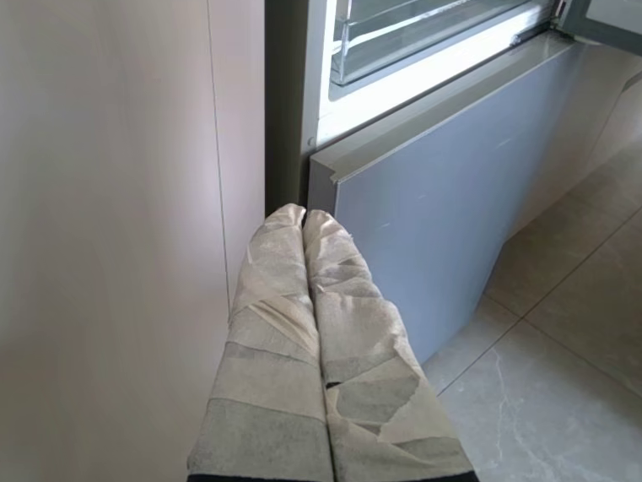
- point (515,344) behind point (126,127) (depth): 3.1 ft
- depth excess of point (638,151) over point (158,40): 5.1 ft
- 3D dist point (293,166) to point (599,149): 4.6 ft
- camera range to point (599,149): 5.7 ft
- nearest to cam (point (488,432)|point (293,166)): point (293,166)
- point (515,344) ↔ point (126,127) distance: 3.9 ft
